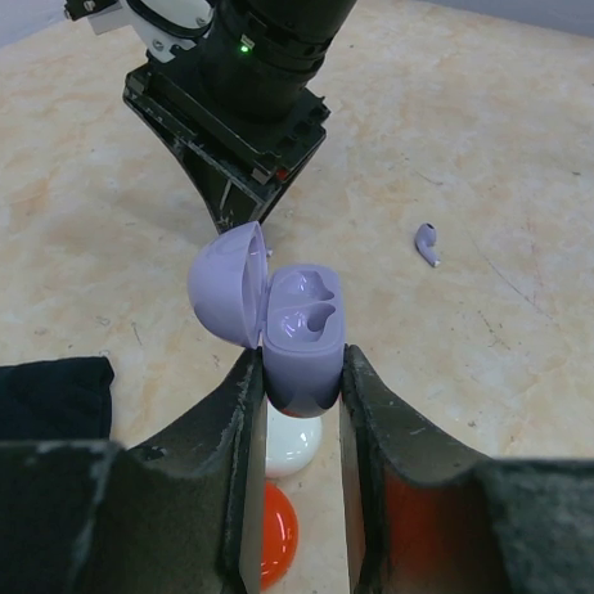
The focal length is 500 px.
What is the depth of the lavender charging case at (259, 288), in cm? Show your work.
Physical size ~ 4.6 cm
Edge pixels: (216, 239), (340, 378)
Size in pixels = sqrt((340 - 216)**2 + (378 - 239)**2) = 186 px
Distance = focal length * physical size / size in pixels = 500 * 4.6 / 186 = 12.4 cm
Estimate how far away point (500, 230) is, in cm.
37.2
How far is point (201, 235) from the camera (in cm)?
36.9
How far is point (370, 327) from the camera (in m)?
0.315
